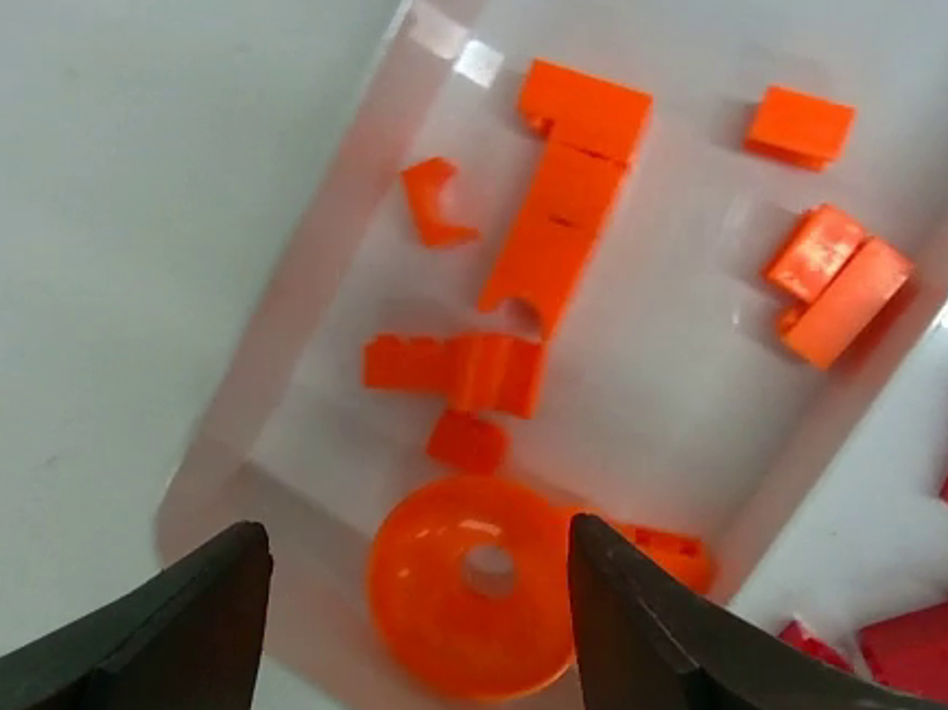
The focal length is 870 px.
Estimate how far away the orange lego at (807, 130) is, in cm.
15.1
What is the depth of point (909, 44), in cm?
16.0
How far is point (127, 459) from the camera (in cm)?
21.5
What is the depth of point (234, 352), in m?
0.204
